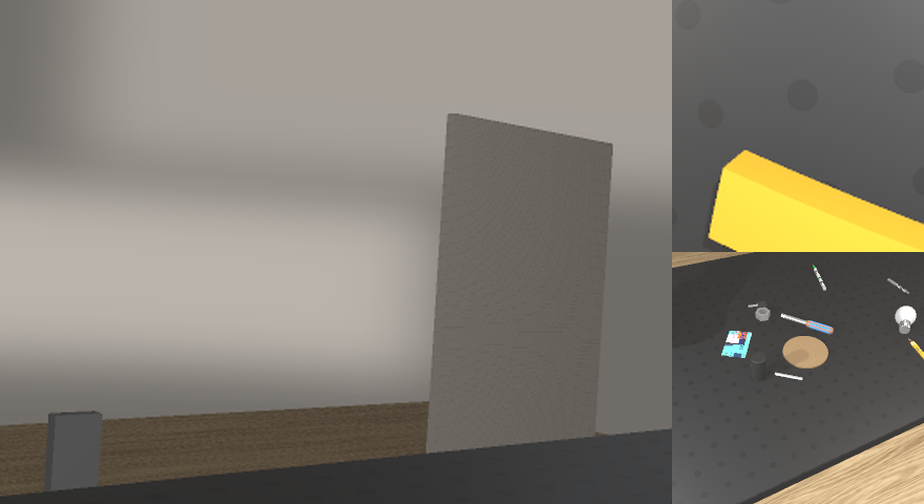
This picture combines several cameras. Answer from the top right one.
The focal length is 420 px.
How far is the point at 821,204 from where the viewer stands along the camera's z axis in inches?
5.72

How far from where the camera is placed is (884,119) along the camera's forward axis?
0.479 ft

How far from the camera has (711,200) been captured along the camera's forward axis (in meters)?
0.18

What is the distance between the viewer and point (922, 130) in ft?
0.47
